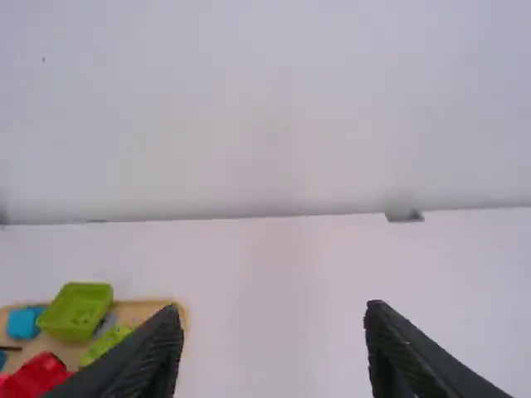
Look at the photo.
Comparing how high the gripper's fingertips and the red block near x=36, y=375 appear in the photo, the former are higher.
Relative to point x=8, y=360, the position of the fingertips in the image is higher.
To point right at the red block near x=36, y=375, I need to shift 25.0 centimetres to the left and 24.1 centimetres down.
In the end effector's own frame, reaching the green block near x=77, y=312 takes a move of 24.2 centimetres to the left, 22.5 centimetres down and 22.7 centimetres forward.
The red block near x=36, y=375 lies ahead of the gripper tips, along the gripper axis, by 15.4 centimetres.
